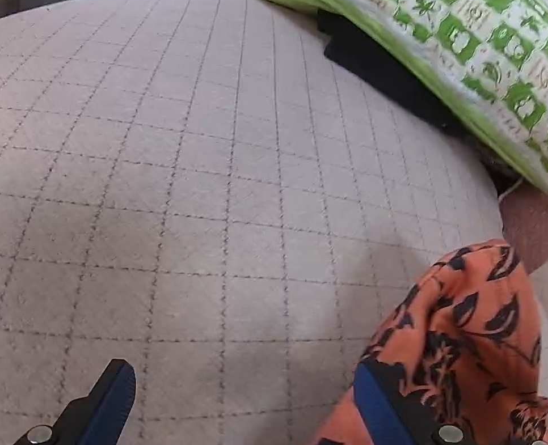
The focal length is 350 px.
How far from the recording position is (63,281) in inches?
5.53

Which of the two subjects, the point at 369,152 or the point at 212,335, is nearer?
the point at 212,335

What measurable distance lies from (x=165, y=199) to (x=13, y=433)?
0.486 ft

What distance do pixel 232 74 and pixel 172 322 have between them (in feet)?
0.814

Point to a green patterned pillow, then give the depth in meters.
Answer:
(442, 25), 0.316 meters

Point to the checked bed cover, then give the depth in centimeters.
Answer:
(74, 166), 18.2 centimeters

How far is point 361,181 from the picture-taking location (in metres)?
0.294

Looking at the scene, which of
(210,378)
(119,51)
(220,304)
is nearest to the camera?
(210,378)

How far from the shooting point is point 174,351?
0.146m

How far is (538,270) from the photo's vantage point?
1.455 ft

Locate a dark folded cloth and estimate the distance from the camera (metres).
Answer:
(380,70), 0.403 metres

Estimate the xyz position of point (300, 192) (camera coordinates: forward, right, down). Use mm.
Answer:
(250, 19, -22)

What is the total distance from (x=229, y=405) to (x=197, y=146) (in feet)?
0.550

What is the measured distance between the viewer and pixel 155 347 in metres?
0.143

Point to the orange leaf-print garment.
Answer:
(459, 337)

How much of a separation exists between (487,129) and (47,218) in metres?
0.446

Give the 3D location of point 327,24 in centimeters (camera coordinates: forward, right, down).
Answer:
(41.7, 7.7, -27.2)

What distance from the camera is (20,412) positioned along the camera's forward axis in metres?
0.098

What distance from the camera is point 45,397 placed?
10.7 cm

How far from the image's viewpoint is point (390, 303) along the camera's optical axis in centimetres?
22.8

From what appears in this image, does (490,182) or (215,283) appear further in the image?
(490,182)
